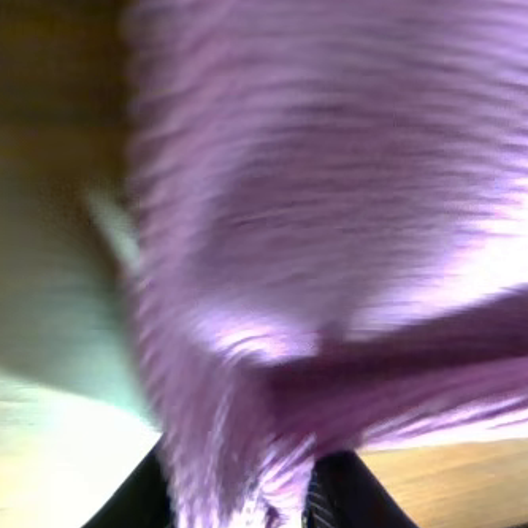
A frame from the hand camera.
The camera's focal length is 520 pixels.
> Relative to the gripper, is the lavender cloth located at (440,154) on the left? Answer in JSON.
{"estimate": false}
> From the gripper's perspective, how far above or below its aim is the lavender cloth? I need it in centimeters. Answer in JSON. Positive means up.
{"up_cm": 5.5}
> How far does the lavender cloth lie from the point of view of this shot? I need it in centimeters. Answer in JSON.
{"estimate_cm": 6.7}
